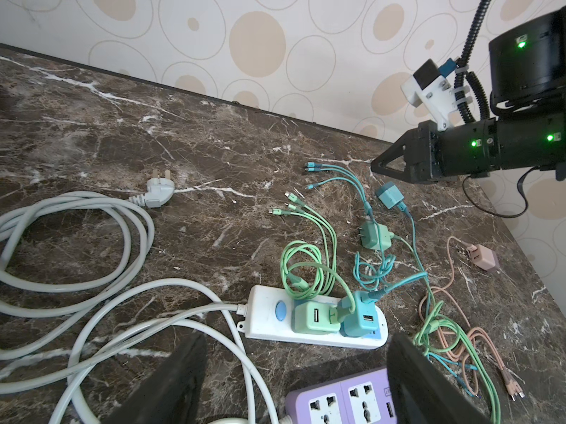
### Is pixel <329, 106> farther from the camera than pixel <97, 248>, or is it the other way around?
Pixel <329, 106>.

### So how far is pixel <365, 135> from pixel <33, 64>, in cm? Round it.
About 66 cm.

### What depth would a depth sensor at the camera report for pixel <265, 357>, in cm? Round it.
About 28 cm.

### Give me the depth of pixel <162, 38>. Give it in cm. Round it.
About 42 cm.

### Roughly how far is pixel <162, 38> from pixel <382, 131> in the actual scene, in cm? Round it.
About 54 cm.

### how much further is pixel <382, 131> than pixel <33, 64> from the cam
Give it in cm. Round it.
About 27 cm.

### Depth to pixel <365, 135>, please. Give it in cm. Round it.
About 65 cm.

